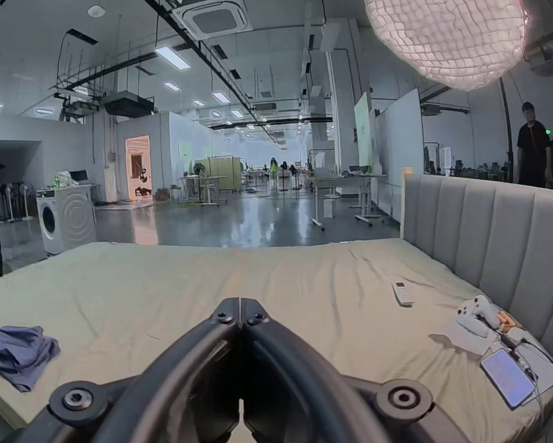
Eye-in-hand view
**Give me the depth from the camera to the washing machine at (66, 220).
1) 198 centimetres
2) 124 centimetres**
1)

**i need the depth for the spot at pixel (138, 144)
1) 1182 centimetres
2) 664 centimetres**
2)

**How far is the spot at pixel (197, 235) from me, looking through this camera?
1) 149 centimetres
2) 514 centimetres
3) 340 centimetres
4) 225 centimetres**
3)

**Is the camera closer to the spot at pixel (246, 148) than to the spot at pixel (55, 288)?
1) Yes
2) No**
2)

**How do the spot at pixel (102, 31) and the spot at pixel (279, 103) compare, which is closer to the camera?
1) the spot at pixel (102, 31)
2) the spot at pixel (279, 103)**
1)

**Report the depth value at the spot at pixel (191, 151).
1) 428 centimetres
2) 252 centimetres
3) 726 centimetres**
3)

